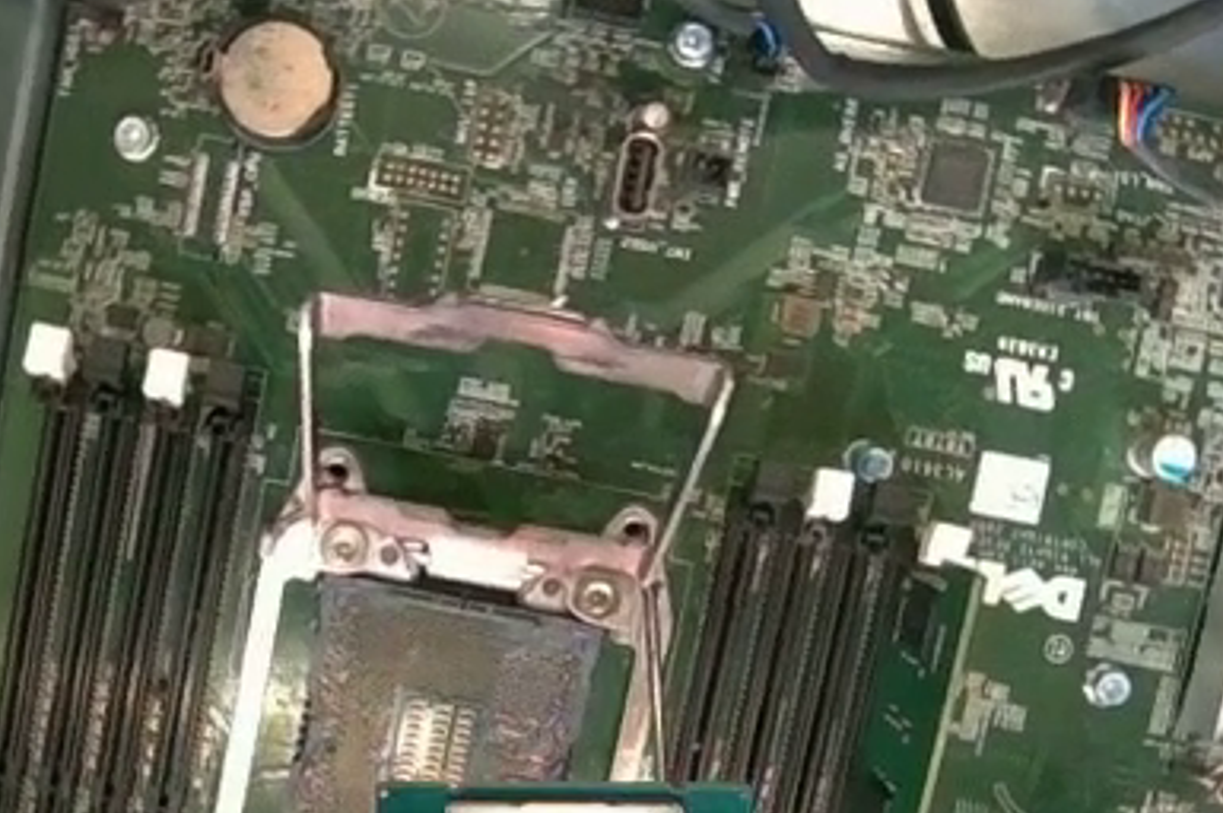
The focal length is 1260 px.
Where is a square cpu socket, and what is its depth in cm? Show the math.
Position in the image: (436, 687)
Opposite edges: (305, 724), (566, 762)
Size in the image = √((566 − 305)² + (762 − 724)²) = 264 px
Real size ≈ 4.9 cm
Distance from the camera = focal length × real size ÷ size in the image = 1260 × 4.9 ÷ 264 = 23.4 cm
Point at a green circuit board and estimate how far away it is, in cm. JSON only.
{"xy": [957, 290], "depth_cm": 23.0}
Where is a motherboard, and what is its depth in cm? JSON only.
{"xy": [528, 389], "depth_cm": 23.1}
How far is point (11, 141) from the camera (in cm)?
22.0
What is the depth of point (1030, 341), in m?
0.230
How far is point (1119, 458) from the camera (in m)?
0.232
